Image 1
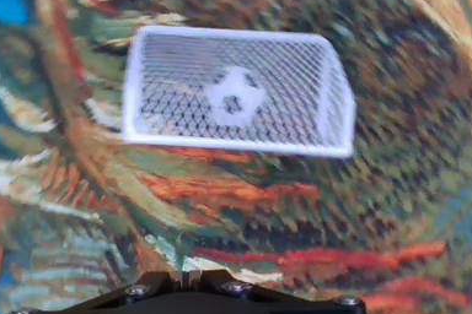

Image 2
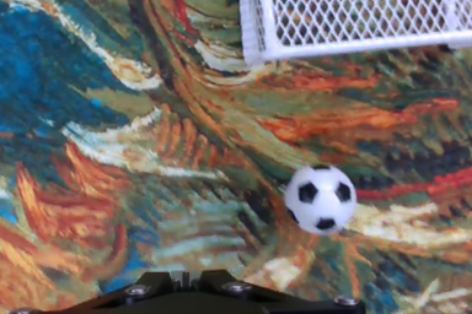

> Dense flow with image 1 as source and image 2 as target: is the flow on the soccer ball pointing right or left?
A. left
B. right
B
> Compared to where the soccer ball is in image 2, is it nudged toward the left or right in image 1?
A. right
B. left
B
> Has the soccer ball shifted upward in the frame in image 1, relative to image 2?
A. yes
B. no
A
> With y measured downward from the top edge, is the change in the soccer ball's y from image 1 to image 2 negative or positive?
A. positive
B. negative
A
